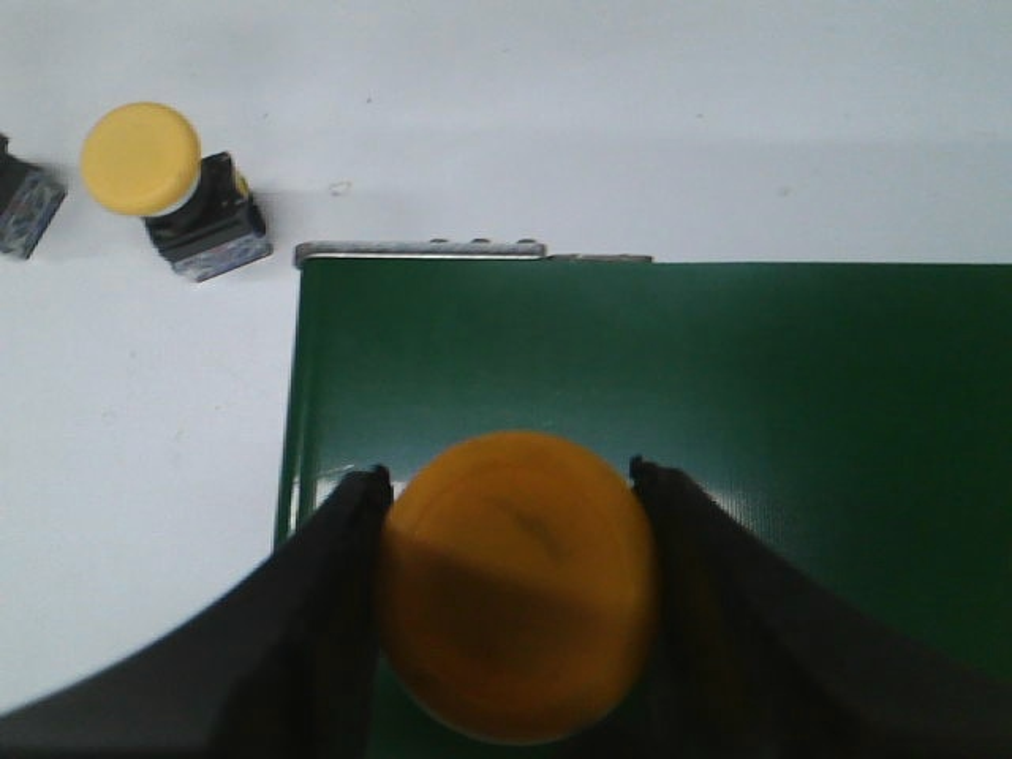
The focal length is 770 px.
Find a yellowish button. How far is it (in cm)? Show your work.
Position in the image: (143, 151)
Edges: (81, 159), (200, 159)
Size in pixels = 200 - 81 = 119 px
Real size ≈ 3.7 cm
Depth = focal length · real size / size in pixels = 770 · 3.7 / 119 = 23.9 cm
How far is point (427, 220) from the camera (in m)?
0.32
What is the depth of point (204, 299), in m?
0.32
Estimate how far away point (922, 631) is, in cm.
21.4
